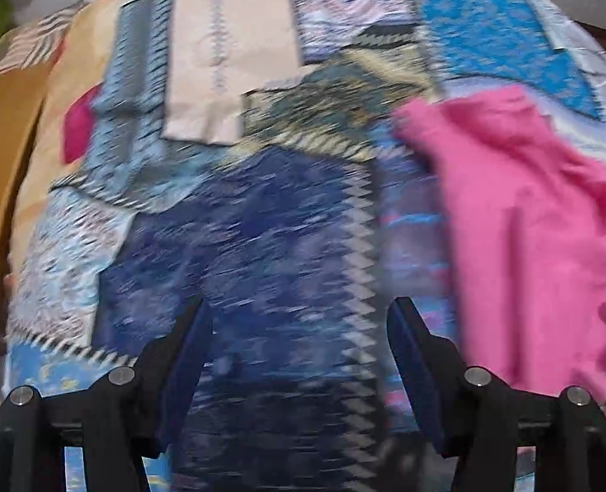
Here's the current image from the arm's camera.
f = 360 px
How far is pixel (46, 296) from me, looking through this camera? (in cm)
23.2 cm.

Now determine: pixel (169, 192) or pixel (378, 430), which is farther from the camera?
Pixel (169, 192).

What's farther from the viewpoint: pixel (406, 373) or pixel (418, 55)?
Pixel (418, 55).

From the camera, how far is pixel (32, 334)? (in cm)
22.1 cm.

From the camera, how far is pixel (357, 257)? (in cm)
23.0 cm.

